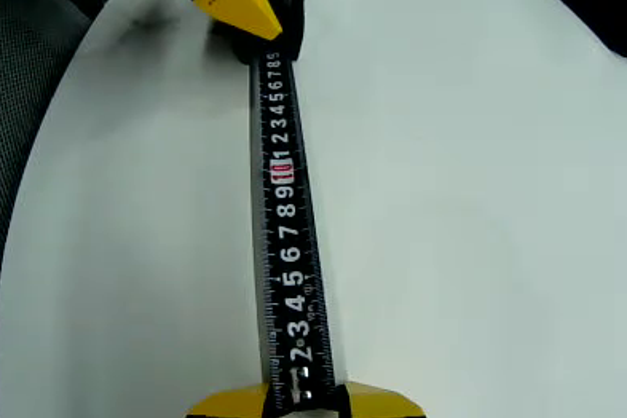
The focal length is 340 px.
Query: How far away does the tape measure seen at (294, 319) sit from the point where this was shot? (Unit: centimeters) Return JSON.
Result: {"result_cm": 12.2}
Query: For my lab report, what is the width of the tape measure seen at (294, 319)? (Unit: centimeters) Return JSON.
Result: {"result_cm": 2.5}
